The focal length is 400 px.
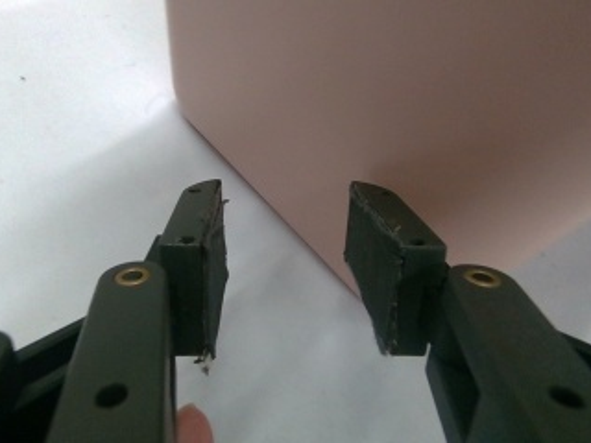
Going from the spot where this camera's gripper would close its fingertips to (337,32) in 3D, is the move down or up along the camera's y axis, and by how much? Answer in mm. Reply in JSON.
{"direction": "up", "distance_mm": 40}

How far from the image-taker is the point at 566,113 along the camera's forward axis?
7.2cm

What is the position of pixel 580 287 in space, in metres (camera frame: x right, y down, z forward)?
(0.114, 0.026, 0.171)

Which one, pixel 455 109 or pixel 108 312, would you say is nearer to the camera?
pixel 108 312

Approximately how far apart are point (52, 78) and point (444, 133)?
7.05 inches

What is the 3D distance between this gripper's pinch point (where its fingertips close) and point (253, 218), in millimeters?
52

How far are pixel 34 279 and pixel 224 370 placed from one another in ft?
0.234

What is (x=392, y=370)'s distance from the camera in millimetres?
136

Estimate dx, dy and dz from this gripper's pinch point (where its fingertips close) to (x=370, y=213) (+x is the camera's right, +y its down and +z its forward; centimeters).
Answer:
(2.1, 0.3, -1.8)

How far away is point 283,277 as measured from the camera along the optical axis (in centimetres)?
14.7

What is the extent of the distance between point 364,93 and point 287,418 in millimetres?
96

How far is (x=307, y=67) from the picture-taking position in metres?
0.107

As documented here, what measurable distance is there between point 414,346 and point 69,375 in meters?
0.064

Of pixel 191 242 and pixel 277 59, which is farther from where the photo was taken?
pixel 277 59

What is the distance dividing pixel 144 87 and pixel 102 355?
16.3cm

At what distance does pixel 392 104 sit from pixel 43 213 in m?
0.128

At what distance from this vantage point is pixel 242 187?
0.166m

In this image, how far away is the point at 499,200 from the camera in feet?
0.291

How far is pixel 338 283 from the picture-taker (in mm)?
150

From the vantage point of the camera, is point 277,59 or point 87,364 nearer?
point 87,364

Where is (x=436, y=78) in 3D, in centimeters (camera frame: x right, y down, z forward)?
(2.9, -2.9, 8.4)

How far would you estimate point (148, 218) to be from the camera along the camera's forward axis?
0.149 m

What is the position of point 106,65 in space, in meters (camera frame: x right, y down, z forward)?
(-0.094, -0.078, 0.191)

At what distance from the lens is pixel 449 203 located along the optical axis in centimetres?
9.0

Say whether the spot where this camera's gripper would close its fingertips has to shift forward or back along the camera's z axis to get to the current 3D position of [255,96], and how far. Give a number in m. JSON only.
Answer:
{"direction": "forward", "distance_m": 0.023}

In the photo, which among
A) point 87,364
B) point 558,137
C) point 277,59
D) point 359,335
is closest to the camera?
point 87,364

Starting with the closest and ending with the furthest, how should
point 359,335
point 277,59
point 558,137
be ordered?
point 558,137 → point 277,59 → point 359,335
